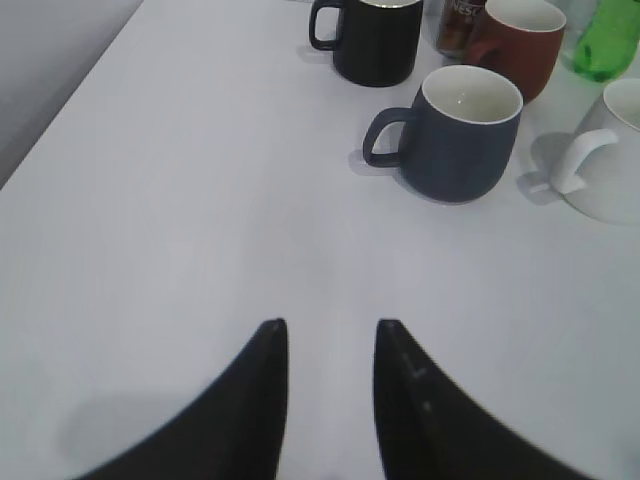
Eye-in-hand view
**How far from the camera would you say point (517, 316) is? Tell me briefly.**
Estimated at 0.335 m.

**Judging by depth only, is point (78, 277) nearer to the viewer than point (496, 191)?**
Yep

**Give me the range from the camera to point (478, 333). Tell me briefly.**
I'd say 0.324 m.

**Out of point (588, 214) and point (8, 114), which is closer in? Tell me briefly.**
The closer one is point (588, 214).

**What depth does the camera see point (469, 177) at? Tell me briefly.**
I'd say 0.374 m.

